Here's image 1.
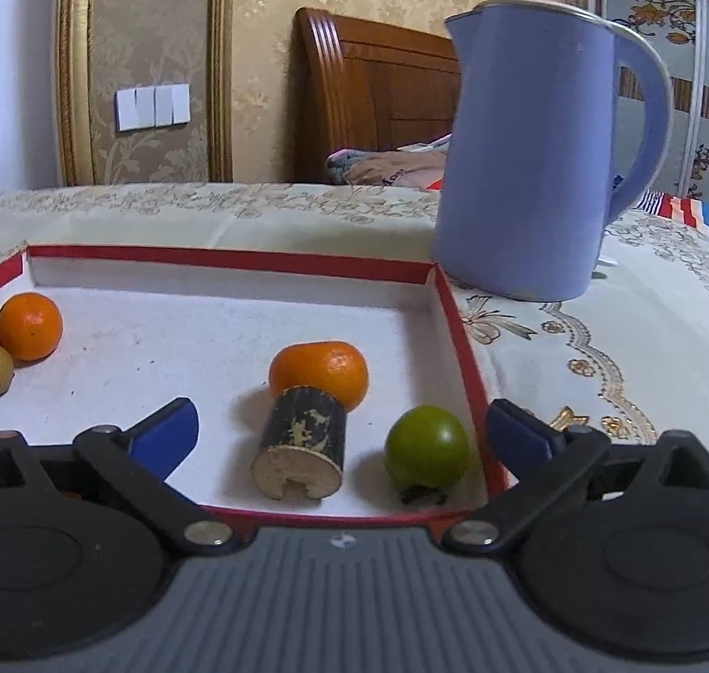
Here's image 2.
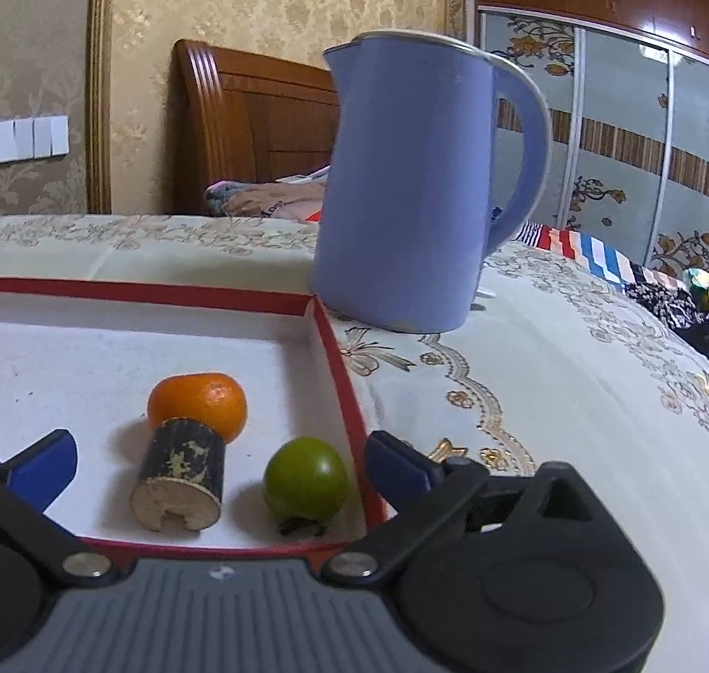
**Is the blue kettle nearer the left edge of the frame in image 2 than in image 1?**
Yes.

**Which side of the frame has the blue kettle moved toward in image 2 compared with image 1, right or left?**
Left.

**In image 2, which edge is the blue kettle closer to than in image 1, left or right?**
Left.

